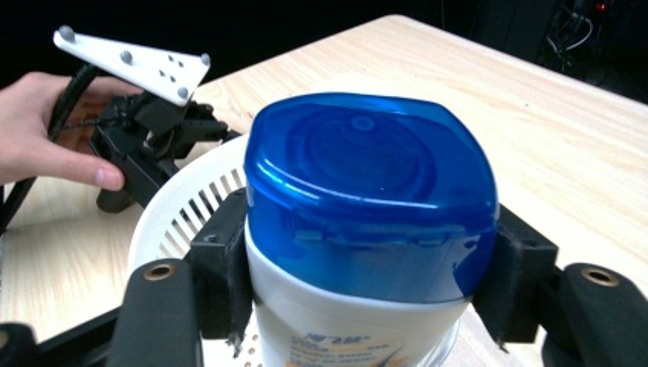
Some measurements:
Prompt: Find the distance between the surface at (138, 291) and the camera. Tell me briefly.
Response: Depth: 5.9 centimeters.

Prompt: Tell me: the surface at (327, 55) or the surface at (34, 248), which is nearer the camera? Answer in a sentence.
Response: It looks like the surface at (34, 248) is nearer.

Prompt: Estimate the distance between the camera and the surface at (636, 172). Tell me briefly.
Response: 28.9 centimeters or so.

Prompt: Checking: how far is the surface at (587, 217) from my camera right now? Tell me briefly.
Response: 26.1 centimeters.

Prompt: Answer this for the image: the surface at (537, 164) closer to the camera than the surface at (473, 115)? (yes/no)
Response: yes

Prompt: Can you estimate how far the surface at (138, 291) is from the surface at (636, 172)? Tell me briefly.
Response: Estimated: 38.5 centimeters.

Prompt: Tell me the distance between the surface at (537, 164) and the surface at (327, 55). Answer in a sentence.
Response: My estimate is 31.5 centimeters.

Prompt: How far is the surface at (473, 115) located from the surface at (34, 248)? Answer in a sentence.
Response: It comes to 44.5 centimeters.

